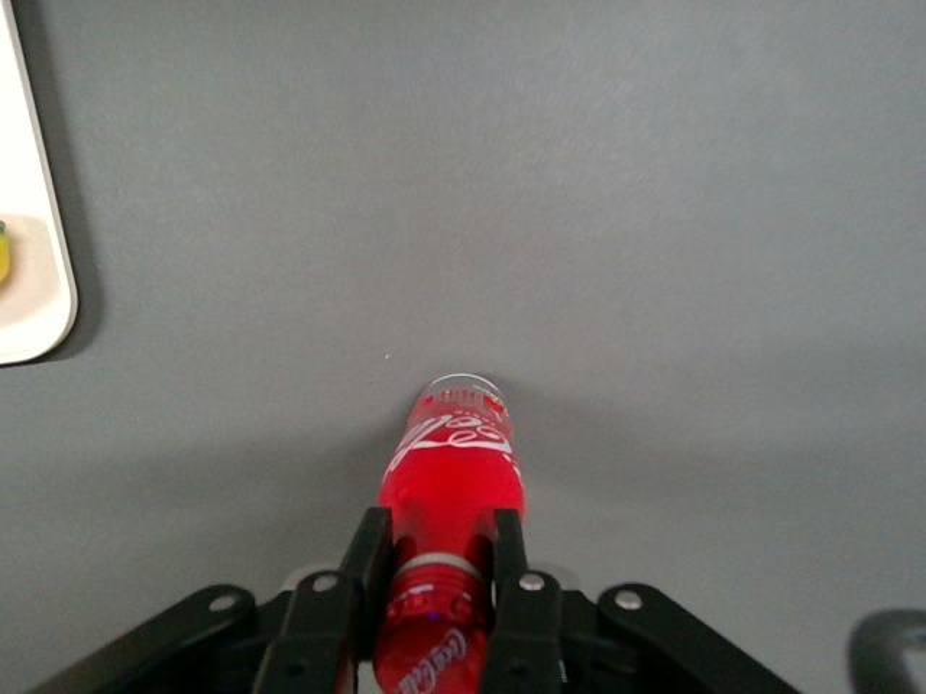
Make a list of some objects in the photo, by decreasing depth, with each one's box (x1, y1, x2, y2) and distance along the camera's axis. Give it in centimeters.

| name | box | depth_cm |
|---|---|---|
| black curved object | [849, 610, 926, 694] | 33.0 |
| white tray | [0, 0, 77, 364] | 28.4 |

